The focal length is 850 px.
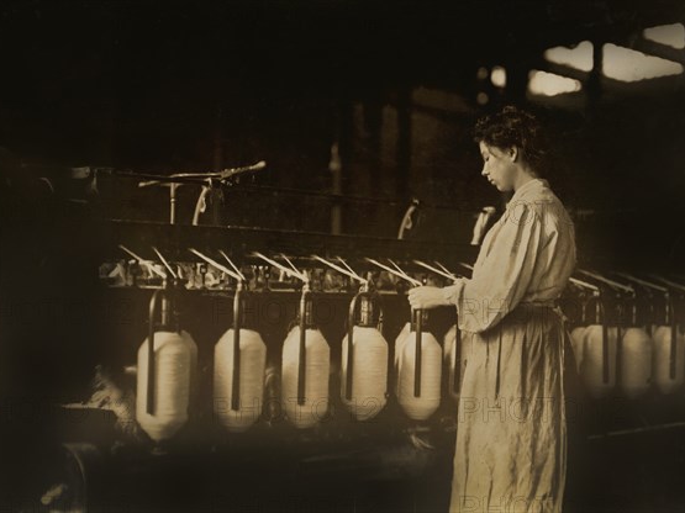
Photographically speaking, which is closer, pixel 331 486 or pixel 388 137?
pixel 331 486

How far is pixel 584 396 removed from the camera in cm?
310

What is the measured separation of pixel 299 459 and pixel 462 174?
120 centimetres

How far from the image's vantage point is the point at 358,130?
3224 mm

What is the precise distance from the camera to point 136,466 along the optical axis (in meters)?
2.28

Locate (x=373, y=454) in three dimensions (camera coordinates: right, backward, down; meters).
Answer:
(0.10, -2.69, 0.63)

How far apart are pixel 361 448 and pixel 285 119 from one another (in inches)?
47.2

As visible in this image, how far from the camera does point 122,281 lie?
2306 mm

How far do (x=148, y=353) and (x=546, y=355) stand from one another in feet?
4.23

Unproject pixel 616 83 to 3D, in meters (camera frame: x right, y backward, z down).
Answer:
(1.08, -3.37, -0.68)

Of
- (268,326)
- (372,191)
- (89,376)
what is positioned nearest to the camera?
(89,376)

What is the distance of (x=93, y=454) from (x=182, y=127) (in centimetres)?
111

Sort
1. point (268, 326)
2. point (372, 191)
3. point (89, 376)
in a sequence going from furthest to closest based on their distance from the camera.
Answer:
point (372, 191) → point (268, 326) → point (89, 376)

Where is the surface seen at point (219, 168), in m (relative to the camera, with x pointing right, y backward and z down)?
(-0.41, -2.80, -0.29)

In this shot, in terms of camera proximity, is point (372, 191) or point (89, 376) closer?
point (89, 376)

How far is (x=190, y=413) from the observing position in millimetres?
2365

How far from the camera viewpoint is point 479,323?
2.68 metres

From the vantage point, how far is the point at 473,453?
9.08 ft

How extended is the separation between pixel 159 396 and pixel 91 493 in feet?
0.98

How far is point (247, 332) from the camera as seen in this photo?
243 cm

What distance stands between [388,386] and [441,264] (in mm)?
490

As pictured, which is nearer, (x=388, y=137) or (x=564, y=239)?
(x=564, y=239)

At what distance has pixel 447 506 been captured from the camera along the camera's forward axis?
9.23 feet
